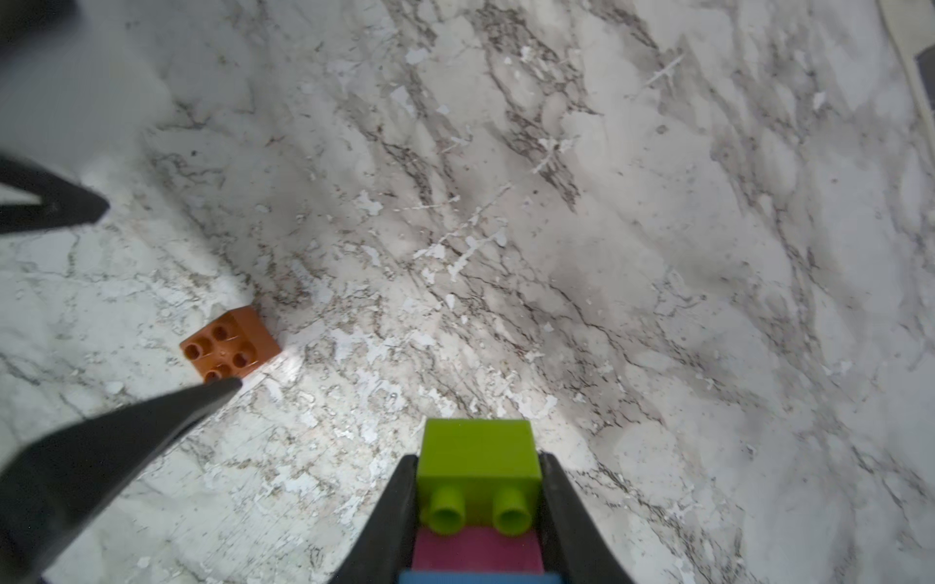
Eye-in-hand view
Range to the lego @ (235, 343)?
roughly 16.9 cm
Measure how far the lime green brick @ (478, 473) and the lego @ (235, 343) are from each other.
roughly 15.4 cm
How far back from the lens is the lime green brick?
roughly 8.0 cm
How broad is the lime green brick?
roughly 3.0 cm
